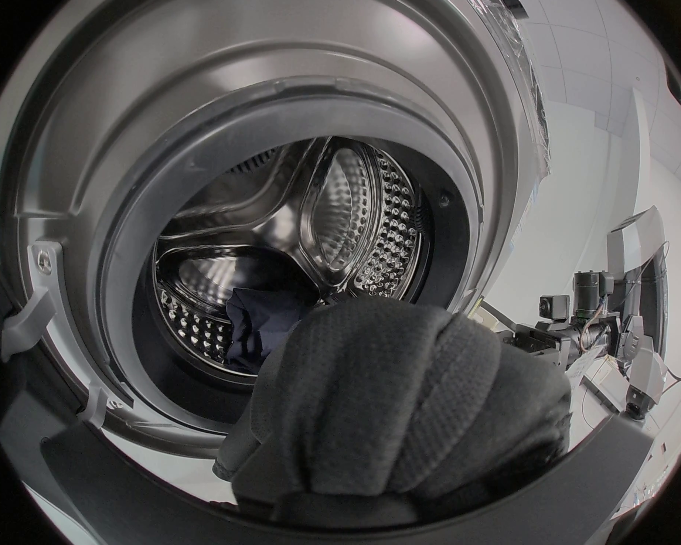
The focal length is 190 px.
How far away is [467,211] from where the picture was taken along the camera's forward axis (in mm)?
130

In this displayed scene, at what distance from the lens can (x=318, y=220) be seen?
0.392 m

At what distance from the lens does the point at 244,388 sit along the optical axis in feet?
0.648

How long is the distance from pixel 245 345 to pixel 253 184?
29.5 cm

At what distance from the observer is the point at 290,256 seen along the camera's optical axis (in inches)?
15.80

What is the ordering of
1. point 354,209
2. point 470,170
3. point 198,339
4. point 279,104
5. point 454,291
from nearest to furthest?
1. point 279,104
2. point 470,170
3. point 454,291
4. point 198,339
5. point 354,209

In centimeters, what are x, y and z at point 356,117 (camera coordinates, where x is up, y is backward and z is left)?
(6.1, -6.2, -0.6)

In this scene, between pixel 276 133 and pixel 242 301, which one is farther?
pixel 242 301

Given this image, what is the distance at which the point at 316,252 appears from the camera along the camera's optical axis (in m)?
0.425

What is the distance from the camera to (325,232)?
0.421 metres

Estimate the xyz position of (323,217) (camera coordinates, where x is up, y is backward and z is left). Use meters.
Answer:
(0.118, -0.400, 0.036)

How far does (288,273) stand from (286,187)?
0.188m

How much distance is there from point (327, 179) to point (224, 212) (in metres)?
0.209

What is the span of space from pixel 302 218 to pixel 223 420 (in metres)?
0.335

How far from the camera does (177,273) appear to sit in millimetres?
313

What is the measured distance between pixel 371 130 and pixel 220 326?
0.445 metres

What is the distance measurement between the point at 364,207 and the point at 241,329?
1.289ft

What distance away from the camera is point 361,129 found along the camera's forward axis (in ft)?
0.216

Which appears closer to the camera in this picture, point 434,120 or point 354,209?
point 434,120

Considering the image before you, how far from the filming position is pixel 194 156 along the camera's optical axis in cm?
4.5

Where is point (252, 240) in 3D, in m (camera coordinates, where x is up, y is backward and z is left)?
(0.062, -0.348, 0.169)

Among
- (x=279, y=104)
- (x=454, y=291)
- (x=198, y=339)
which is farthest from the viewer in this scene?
(x=198, y=339)
